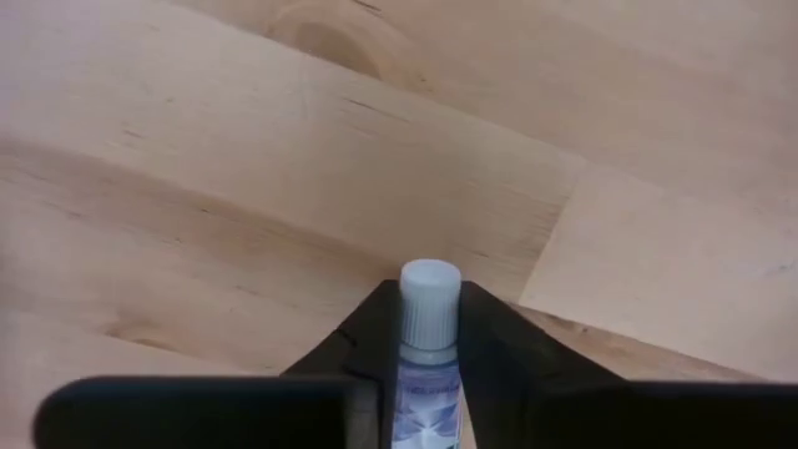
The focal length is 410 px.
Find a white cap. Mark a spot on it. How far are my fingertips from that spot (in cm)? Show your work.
Where the fingertips would meet: at (434, 296), depth ≈ 10.9 cm
White cap: at (430, 276), depth ≈ 9.7 cm
Forward = object depth - fingertip depth = 9.7 - 10.9 = -1.2 cm
Right of the fingertips ≈ -0.2 cm
Down from the fingertips ≈ -0.7 cm
Distance = sqrt(forward^2 + right^2 + down^2) = sqrt((-1.2)^2 + (-0.2)^2 + (-0.7)^2) = 1.4 cm
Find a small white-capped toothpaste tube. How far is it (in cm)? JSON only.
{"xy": [428, 418], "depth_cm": 10.4}
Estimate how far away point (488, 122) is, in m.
0.104
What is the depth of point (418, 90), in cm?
10.0
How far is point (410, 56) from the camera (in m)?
0.098
